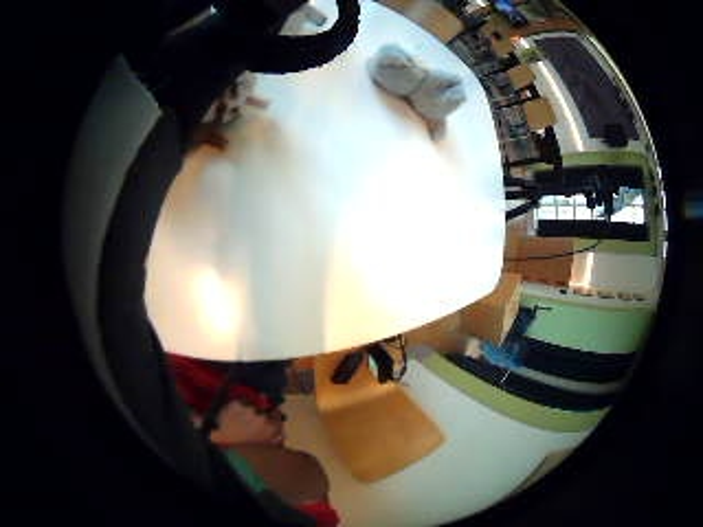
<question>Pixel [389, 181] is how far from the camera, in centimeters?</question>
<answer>17.9</answer>
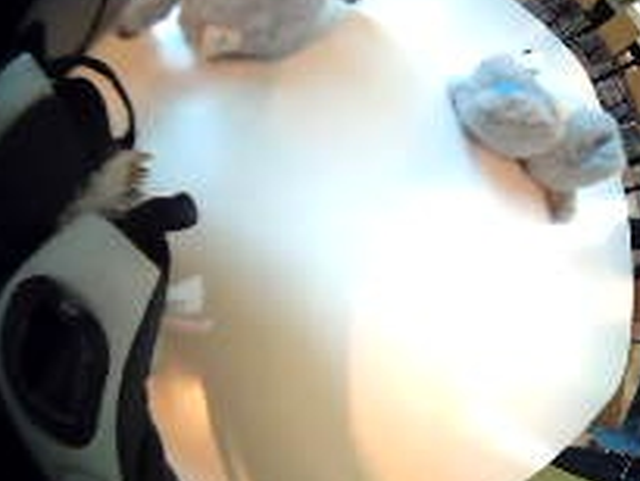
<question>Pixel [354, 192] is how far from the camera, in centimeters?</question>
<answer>11.9</answer>
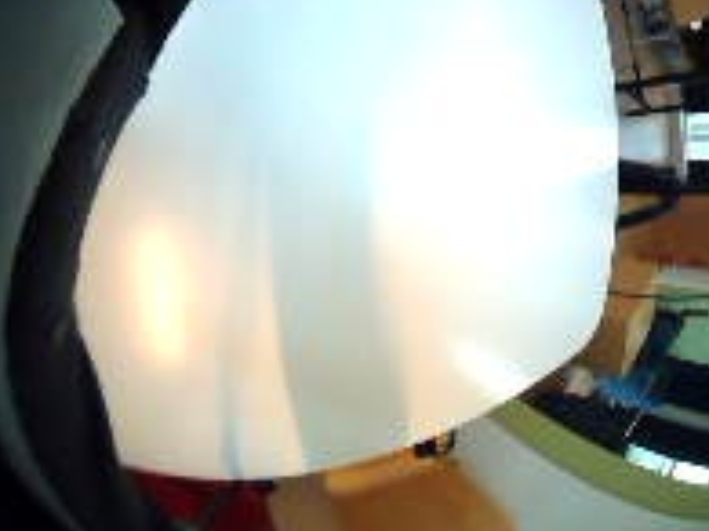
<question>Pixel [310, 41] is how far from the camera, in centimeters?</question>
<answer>14.0</answer>
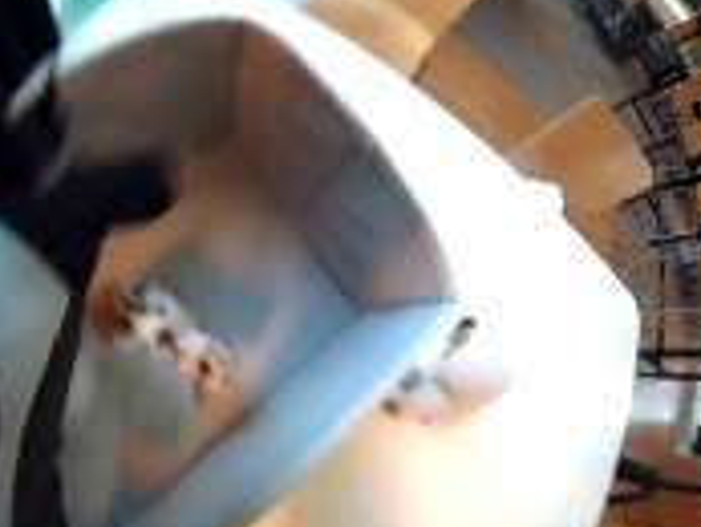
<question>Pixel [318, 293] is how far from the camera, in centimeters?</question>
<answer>28.3</answer>
